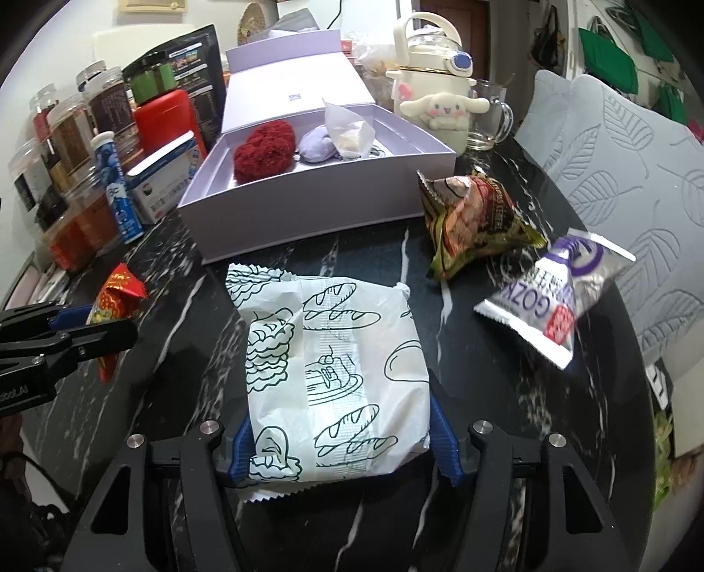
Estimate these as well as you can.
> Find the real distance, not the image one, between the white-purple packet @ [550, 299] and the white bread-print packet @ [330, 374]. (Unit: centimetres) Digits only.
12.5
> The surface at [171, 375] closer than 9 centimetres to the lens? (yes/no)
no
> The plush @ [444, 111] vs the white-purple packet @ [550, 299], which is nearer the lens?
white-purple packet
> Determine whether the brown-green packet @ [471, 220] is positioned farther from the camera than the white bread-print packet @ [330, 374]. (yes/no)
yes
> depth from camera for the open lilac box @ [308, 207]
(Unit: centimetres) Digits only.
19.3
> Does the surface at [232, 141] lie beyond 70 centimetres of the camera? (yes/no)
no
